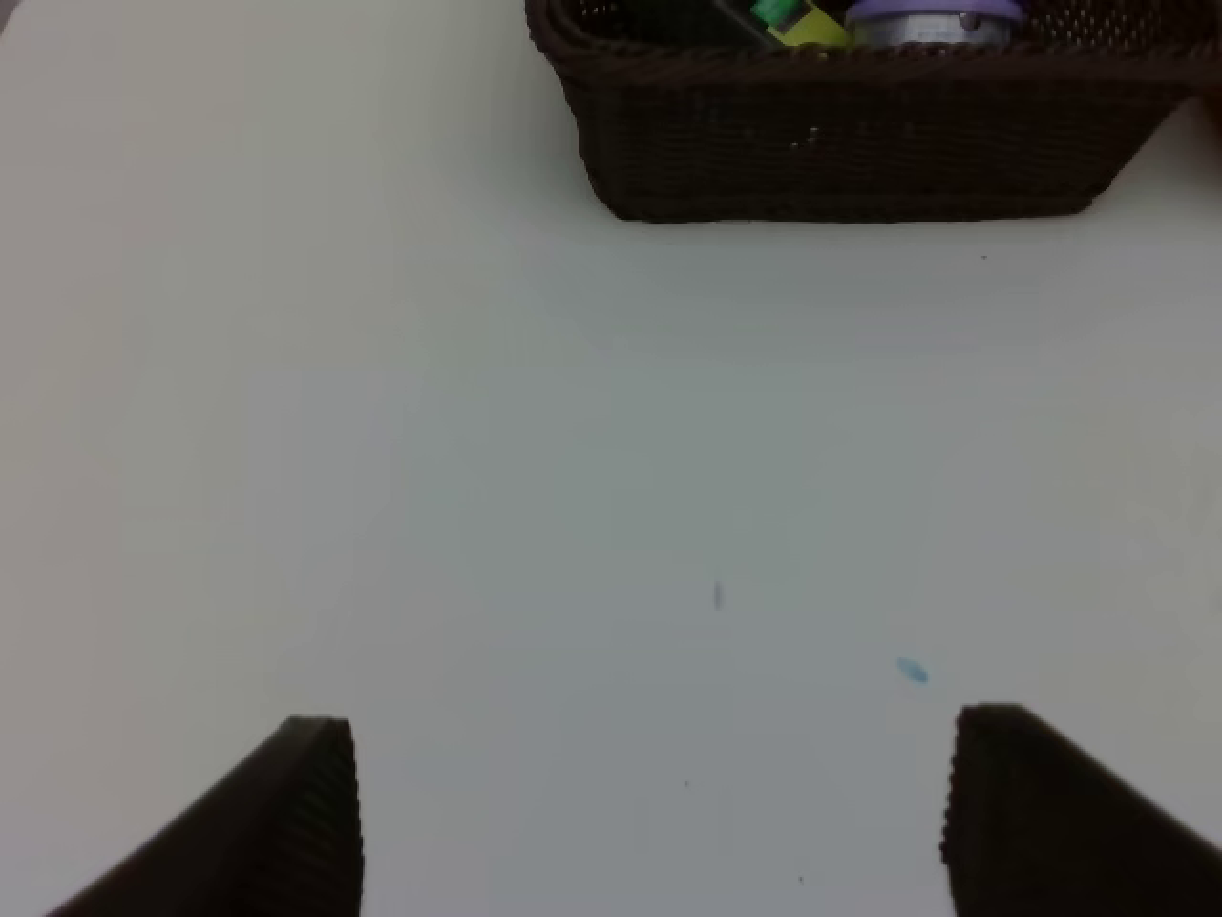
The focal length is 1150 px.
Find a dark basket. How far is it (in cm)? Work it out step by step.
Pixel: (860, 134)
Edge pixels: (571, 111), (1173, 111)
Apparent span = 1173 - 571 = 602 px
True span ≈ 25.1 cm
Distance = focal length · true span / apparent span = 1150 · 25.1 / 602 = 47.9 cm
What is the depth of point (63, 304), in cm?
49.4
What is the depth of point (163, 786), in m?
0.371
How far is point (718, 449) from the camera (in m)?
0.469
